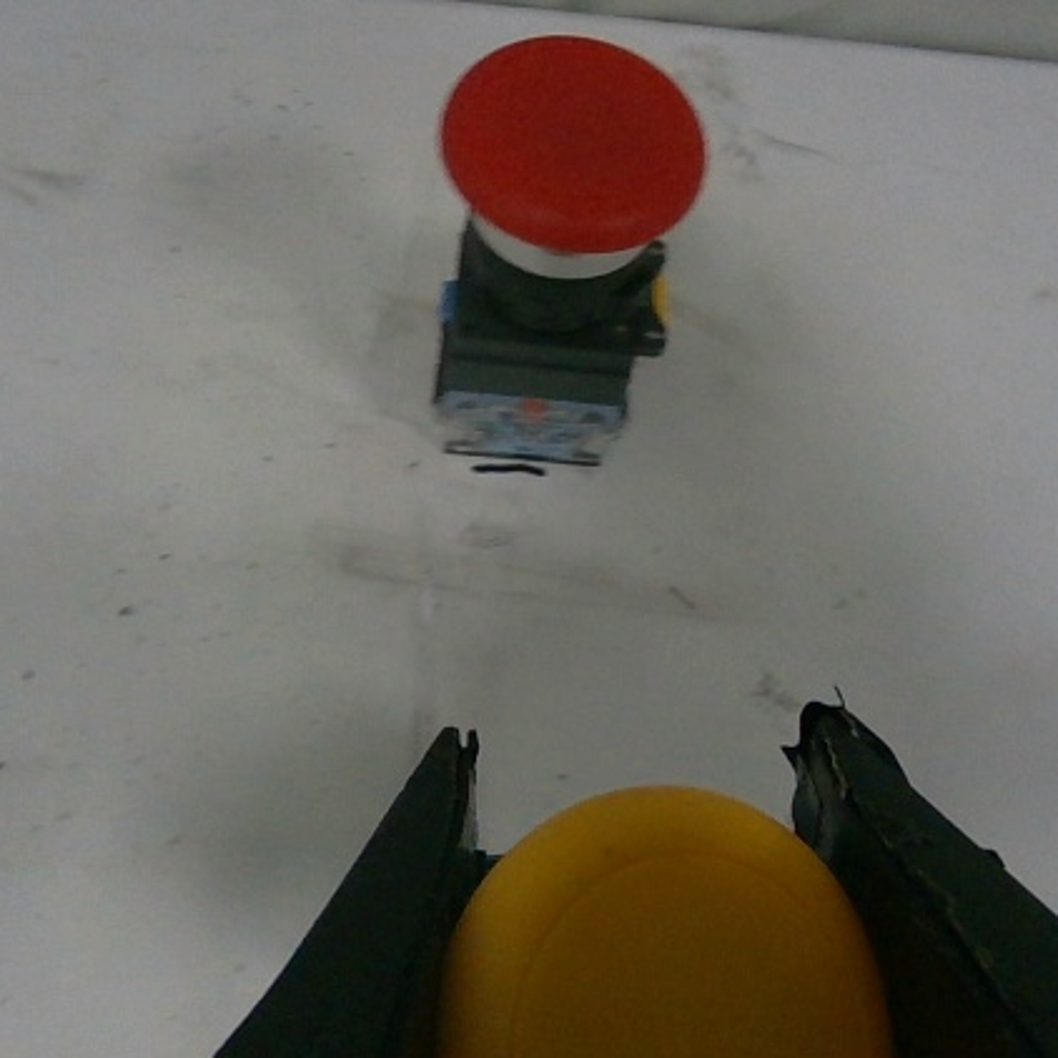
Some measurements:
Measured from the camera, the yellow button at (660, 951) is 8 centimeters away.
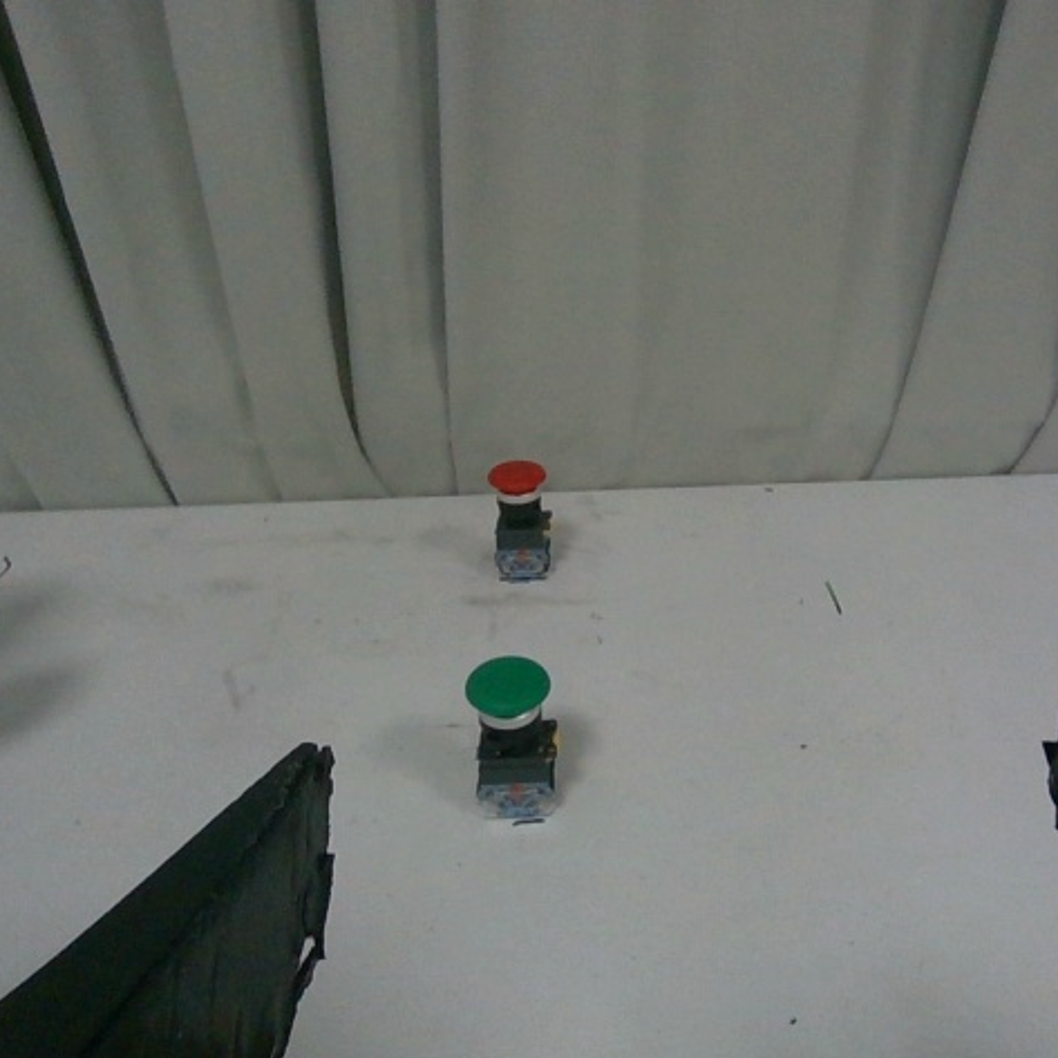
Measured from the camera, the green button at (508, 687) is 40 centimeters away.
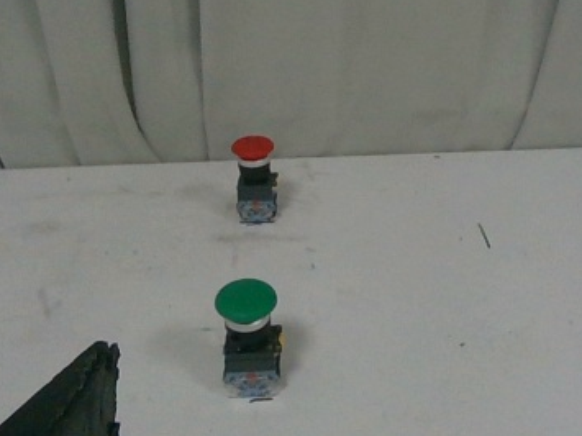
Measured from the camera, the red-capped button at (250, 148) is 58 centimeters away.
